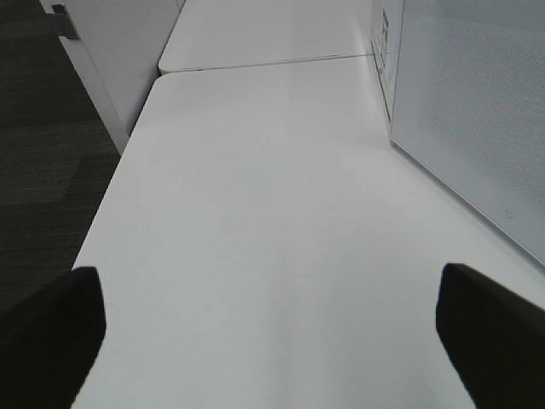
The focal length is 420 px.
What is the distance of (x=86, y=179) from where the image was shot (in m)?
1.65

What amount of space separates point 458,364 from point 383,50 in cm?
53.0

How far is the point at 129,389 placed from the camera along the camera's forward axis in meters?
0.36

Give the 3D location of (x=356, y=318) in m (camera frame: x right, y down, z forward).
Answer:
(0.077, 0.118, 0.378)

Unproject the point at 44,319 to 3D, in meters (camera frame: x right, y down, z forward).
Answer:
(-0.049, 0.029, 0.091)

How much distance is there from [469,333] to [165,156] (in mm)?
514

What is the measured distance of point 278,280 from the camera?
16.38 inches

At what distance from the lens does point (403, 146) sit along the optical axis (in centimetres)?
51.2

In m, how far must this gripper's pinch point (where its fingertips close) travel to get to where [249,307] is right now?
0.29

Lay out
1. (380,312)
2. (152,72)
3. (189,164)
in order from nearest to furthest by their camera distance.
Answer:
(380,312)
(189,164)
(152,72)

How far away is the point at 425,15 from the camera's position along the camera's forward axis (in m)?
0.39

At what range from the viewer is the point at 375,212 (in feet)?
1.51

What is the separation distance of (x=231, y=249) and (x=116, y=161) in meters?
1.39

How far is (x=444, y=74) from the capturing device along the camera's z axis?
399 mm

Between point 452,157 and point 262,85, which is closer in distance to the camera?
point 452,157

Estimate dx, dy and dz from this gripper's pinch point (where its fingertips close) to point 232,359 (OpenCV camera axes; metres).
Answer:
(-0.034, 0.118, 0.246)

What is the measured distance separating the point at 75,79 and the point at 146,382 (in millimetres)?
2198

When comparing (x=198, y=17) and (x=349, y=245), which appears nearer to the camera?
(x=349, y=245)

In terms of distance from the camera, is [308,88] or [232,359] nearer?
[232,359]

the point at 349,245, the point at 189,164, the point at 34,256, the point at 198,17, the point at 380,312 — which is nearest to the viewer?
the point at 380,312

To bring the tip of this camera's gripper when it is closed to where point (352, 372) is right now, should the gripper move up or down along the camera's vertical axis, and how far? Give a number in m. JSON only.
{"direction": "down", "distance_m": 0.121}

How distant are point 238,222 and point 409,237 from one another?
0.18 m

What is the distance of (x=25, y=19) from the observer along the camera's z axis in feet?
9.49

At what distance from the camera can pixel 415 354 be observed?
351 millimetres

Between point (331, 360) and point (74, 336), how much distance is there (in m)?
0.29

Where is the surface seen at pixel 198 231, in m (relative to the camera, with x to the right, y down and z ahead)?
(-0.081, 0.051, 0.474)

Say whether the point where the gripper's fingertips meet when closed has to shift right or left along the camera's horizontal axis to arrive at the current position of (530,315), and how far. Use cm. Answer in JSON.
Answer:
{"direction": "right", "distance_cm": 5.4}
